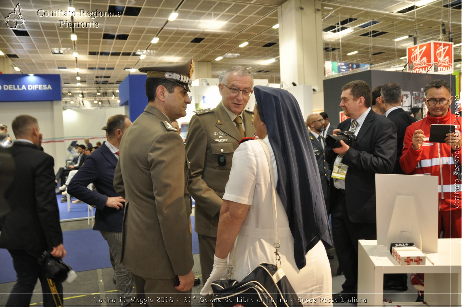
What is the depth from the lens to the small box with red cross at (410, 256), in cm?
177.5
